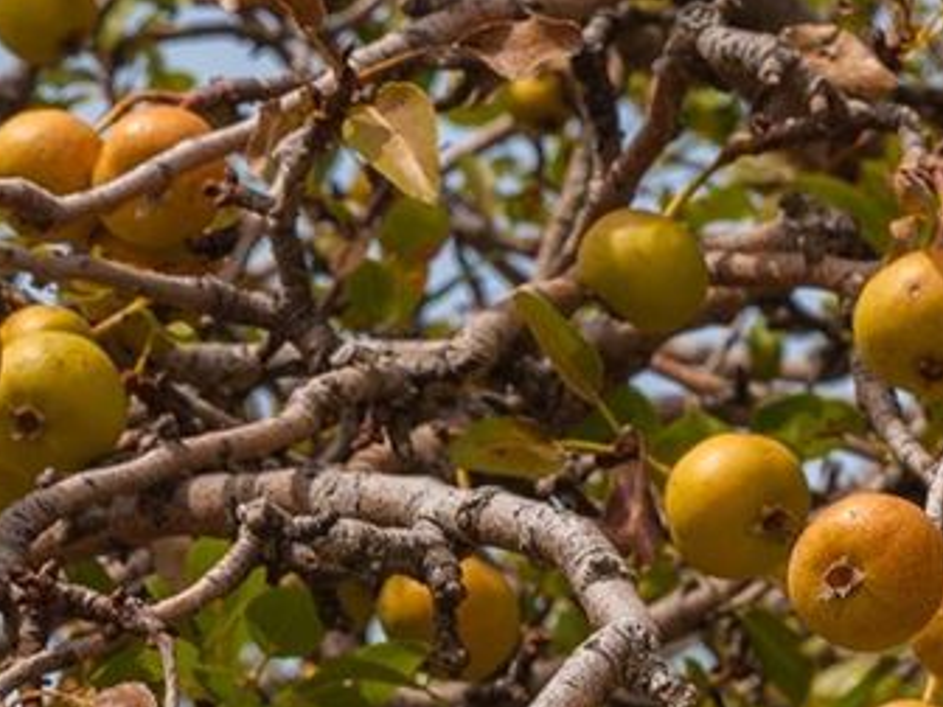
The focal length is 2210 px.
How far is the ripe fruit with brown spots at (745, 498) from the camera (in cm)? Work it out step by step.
Edges: (737, 431), (738, 583)
True size ≈ 15.8 cm
Size in the image = √((738 − 737)² + (583 − 431)²) = 152 px
Distance from the camera = focal length × true size / size in the image = 2210 × 15.8 / 152 = 229.7 cm
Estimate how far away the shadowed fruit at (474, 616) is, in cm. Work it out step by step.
Edges: (376, 613), (521, 613)
True size ≈ 18.0 cm
Size in the image = 521 − 376 = 145 px
Distance from the camera = focal length × true size / size in the image = 2210 × 18.0 / 145 = 274.3 cm
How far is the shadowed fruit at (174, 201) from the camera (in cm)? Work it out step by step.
Edges: (160, 101), (160, 258)
True size ≈ 18.6 cm
Size in the image = 258 − 101 = 157 px
Distance from the camera = focal length × true size / size in the image = 2210 × 18.6 / 157 = 261.8 cm
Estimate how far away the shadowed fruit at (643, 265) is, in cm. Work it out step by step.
Edges: (575, 274), (710, 274)
True size ≈ 16.1 cm
Size in the image = 710 − 575 = 135 px
Distance from the camera = focal length × true size / size in the image = 2210 × 16.1 / 135 = 263.6 cm
